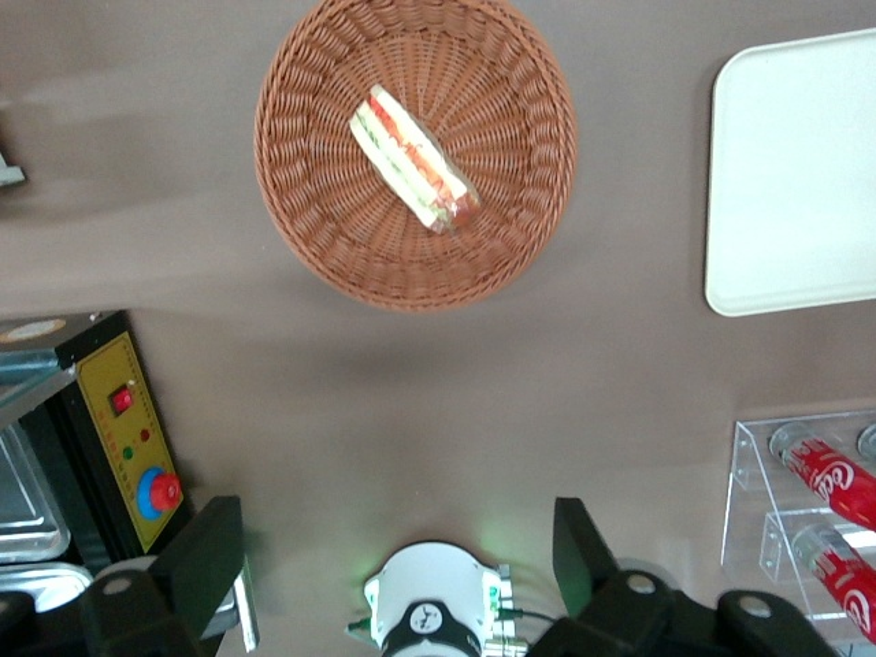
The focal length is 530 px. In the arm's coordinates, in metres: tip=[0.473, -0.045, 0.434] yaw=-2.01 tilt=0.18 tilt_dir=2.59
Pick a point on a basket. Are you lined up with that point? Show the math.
Basket: at (467, 65)
Where the gripper would land: (435, 249)
Error right in the picture ≈ 0.032 m
Error up in the picture ≈ 0.173 m
Picture right, in the arm's axes = (cos(yaw), sin(yaw)) = (cos(-2.01), sin(-2.01)) = (-0.425, -0.905)
Picture up, in the arm's axes = (-sin(yaw), cos(yaw)) = (0.905, -0.425)
Move = error right · picture right + error up · picture up = 0.032 · (-0.425, -0.905) + 0.173 · (0.905, -0.425) = (0.143, -0.102) m
New position = tip + move = (0.473, -0.045) + (0.143, -0.102) = (0.616, -0.147) m
Length of the move = √(0.143² + (-0.102)²) = 0.176 m
Lined up (within 0.02 m)? 0.176 ≥ 0.02, so no
